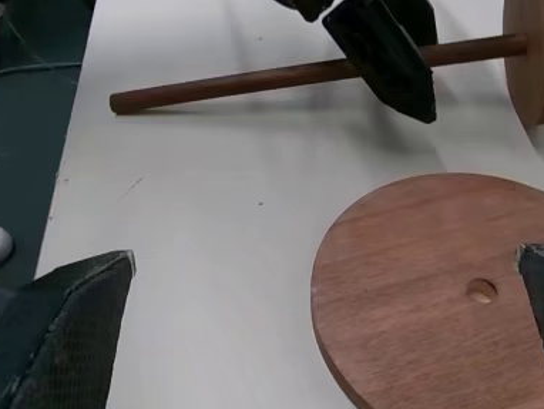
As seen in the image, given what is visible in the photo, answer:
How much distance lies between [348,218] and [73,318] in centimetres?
19.4

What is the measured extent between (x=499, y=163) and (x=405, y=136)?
5.1cm

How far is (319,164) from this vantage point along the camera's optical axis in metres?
0.296

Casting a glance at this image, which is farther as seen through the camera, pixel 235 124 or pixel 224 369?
pixel 235 124

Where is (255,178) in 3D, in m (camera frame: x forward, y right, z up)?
(0.291, -0.008, 0.013)

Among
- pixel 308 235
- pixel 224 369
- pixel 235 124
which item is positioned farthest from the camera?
pixel 235 124

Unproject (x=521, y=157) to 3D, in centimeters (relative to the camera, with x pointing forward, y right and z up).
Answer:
(29.4, 13.1, 2.5)

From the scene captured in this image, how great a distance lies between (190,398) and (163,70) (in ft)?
0.729

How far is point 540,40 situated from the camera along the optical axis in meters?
0.270

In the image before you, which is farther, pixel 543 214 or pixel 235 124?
pixel 235 124

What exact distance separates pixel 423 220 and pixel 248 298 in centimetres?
8.6

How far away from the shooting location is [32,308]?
0.235 ft

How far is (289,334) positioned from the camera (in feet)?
0.751

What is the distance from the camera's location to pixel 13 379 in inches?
2.35

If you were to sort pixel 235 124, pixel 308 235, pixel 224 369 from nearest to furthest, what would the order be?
pixel 224 369, pixel 308 235, pixel 235 124

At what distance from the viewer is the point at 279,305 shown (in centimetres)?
23.8

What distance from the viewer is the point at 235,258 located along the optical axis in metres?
0.256

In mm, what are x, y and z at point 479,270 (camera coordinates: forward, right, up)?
(234, 86, -27)

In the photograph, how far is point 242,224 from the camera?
27.0cm

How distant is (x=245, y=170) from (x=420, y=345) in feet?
0.427

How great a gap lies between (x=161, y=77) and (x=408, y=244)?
7.74 inches

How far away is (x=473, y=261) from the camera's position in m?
0.237

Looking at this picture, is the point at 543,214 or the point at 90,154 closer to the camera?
the point at 543,214
